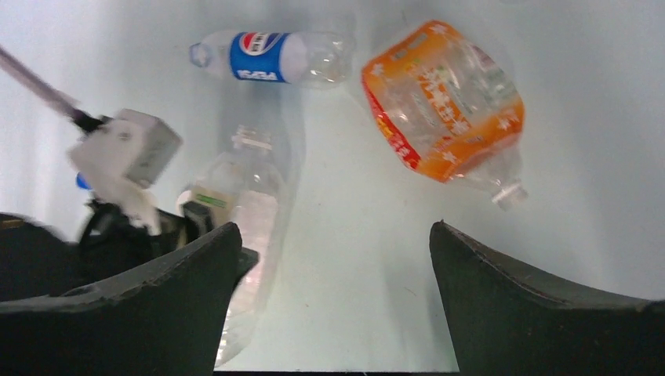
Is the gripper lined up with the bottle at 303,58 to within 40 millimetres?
no
